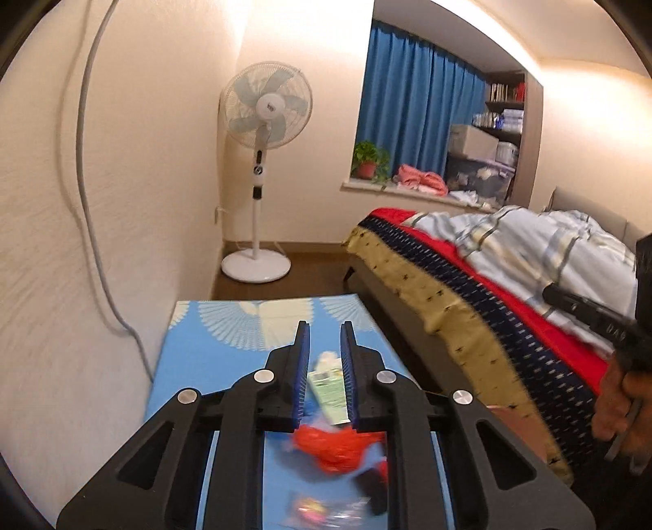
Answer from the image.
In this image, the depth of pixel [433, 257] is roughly 0.7 m.
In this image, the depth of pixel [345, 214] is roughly 1.6 m.
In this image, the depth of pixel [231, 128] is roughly 0.9 m.
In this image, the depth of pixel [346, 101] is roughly 1.3 m.
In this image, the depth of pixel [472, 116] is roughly 2.1 m.
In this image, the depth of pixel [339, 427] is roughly 0.3 m.
